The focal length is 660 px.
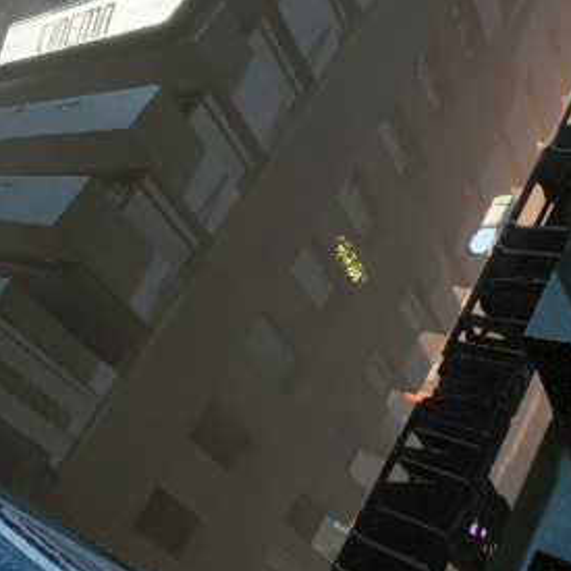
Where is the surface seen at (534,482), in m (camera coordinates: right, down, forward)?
(2.55, 2.09, 7.27)

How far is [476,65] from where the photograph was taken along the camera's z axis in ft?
91.5

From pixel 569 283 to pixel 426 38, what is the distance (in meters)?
19.7

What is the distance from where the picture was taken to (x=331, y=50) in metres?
20.6

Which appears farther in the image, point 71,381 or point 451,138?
point 451,138

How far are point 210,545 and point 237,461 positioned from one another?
2.63 meters

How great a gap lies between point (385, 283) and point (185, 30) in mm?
11585

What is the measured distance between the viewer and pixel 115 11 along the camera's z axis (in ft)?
63.7

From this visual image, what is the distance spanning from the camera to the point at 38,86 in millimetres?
21178

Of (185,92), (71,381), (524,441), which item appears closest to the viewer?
(71,381)

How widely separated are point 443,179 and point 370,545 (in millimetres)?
21051

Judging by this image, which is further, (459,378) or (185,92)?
(185,92)

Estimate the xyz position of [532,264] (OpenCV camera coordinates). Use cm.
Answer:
(306, -23, 902)

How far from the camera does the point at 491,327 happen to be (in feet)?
28.5

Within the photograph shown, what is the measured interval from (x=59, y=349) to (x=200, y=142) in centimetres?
641

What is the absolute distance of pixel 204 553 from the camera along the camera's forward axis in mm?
19126

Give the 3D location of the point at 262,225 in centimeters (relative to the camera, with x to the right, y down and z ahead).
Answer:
(-77, -168, 1928)

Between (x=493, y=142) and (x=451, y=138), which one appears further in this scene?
(x=493, y=142)

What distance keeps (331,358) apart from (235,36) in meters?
10.6

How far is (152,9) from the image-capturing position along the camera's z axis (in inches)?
715

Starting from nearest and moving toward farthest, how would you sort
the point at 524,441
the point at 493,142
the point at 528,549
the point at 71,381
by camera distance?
the point at 528,549
the point at 71,381
the point at 493,142
the point at 524,441

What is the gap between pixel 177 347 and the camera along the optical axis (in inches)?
682

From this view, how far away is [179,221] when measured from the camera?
57.4ft
